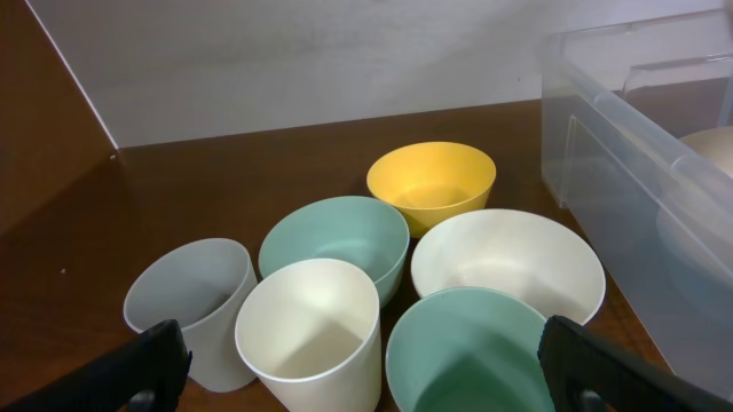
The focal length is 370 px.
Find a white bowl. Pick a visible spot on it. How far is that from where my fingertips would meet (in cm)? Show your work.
Where the fingertips would meet: pixel (364, 338), depth ≈ 9.5 cm
White bowl: pixel (505, 251), depth ≈ 29.5 cm
Forward = object depth − fingertip depth = 29.5 − 9.5 = 20.0 cm
Right of the fingertips ≈ 11.0 cm
Down from the fingertips ≈ 0.1 cm
Total distance = √(forward² + right² + down²) = √(20.0² + 11.0² + 0.1²) = 22.8 cm
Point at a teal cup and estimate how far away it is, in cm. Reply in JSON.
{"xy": [349, 228], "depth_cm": 34.6}
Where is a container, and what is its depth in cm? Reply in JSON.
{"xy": [637, 86], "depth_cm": 35.5}
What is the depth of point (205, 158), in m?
0.579
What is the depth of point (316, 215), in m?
0.336
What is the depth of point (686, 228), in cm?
17.6
